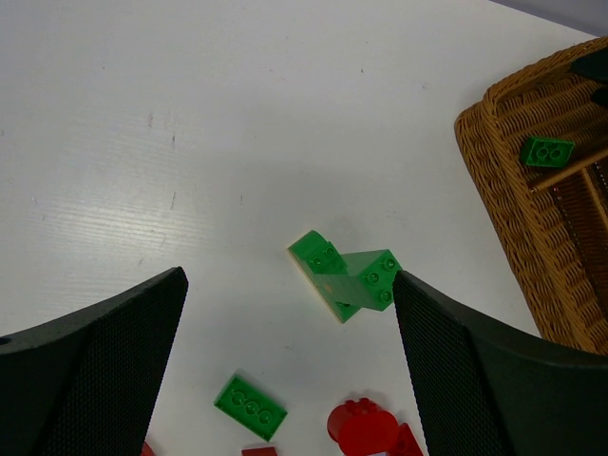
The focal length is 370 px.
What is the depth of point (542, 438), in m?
0.061
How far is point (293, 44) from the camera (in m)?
0.401
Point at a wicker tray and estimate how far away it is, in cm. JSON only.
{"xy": [564, 199], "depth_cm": 45.9}
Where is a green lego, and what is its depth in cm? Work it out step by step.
Location: (243, 403)
Endpoints: (223, 388), (278, 426)
Size in the image = sqrt((278 - 223)^2 + (426 - 388)^2) = 67 px
Actual size: about 6.4 cm
Depth = focal length * actual size / size in the image = 370 * 6.4 / 67 = 35.3 cm
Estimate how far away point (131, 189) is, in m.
0.341
